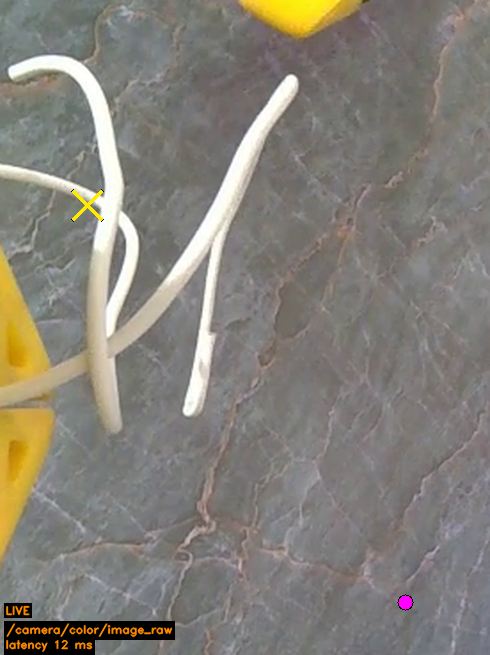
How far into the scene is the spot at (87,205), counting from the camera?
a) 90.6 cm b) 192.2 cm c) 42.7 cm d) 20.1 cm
d
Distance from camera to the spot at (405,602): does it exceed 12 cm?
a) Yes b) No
a
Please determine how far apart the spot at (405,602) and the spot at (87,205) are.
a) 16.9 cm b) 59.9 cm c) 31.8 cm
a
